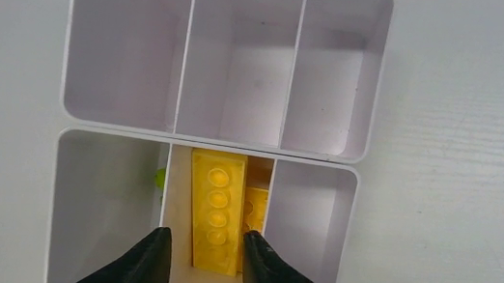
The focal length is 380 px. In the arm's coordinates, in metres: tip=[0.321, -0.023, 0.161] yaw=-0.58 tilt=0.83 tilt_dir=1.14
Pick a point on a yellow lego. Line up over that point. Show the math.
Yellow lego: at (218, 173)
Where the gripper would land: (232, 212)
Gap right in the image ≈ -0.007 m
Gap up in the image ≈ 0.024 m
Image right, in the arm's axes = (cos(yaw), sin(yaw)) = (cos(-0.58), sin(-0.58)) = (0.836, -0.548)
Image up, in the arm's axes = (-sin(yaw), cos(yaw)) = (0.548, 0.836)
Move = gap right * image right + gap up * image up = -0.007 * (0.836, -0.548) + 0.024 * (0.548, 0.836) = (0.007, 0.024) m
New position = tip + move = (0.321, -0.023) + (0.007, 0.024) = (0.328, 0.001) m
Distance to move = sqrt(0.007^2 + 0.024^2) = 0.025 m
Lined up to begin with (within 0.02 m)? 0.025 >= 0.02, so no
